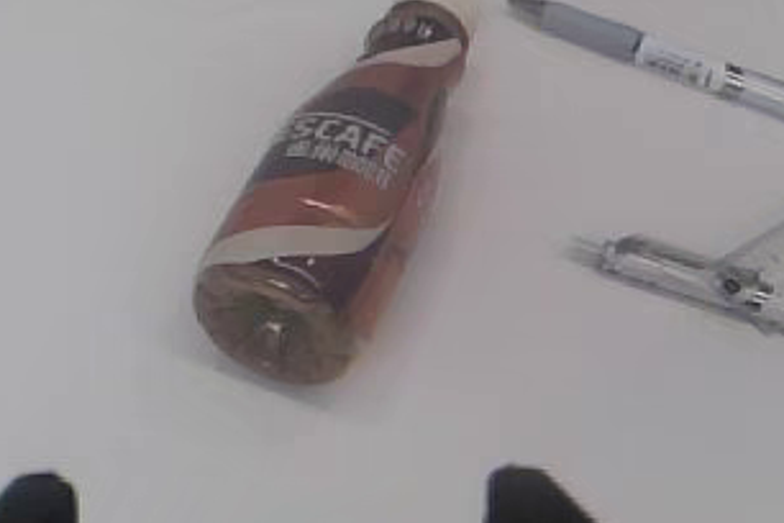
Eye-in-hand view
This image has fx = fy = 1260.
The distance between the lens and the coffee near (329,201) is 38.2 cm.
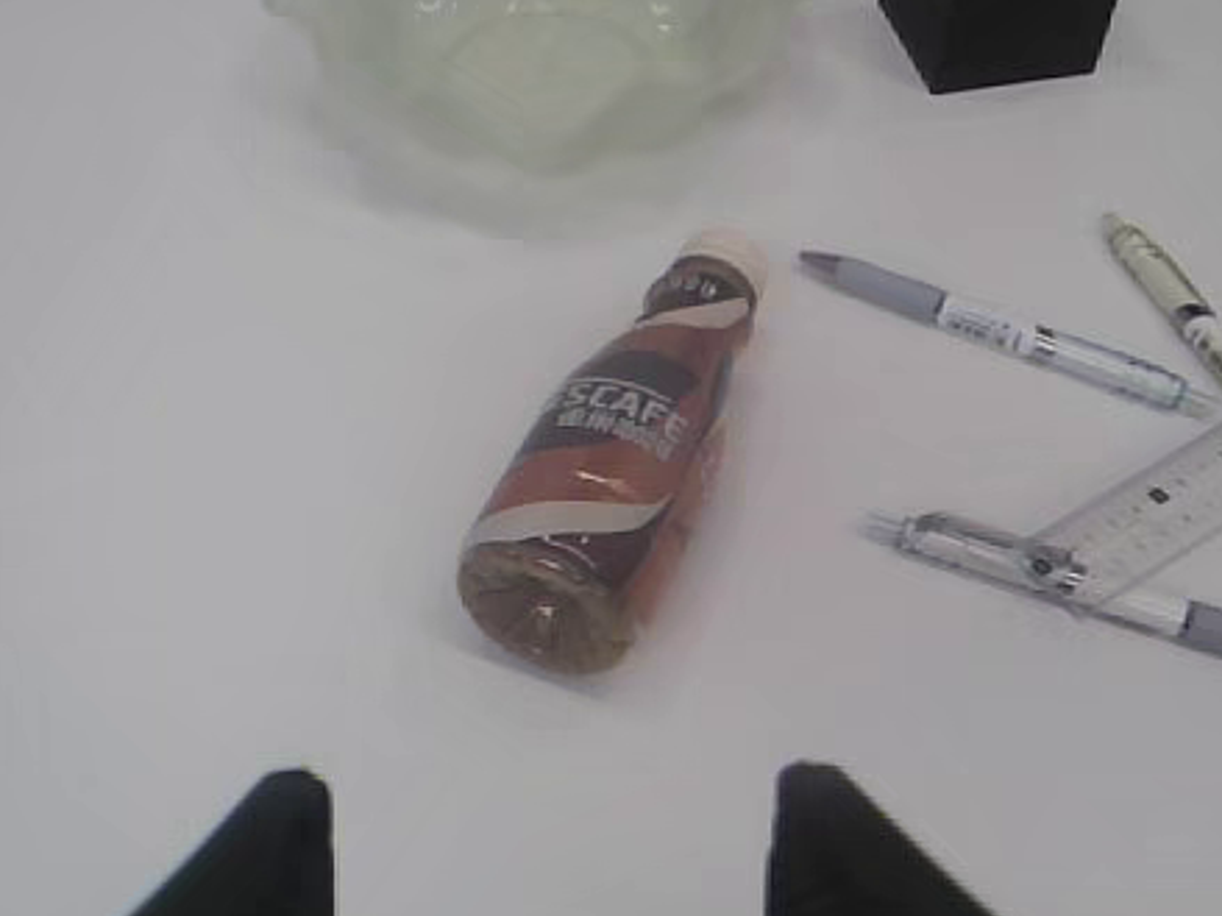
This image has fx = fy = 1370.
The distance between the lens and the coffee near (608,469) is 38.4 cm.
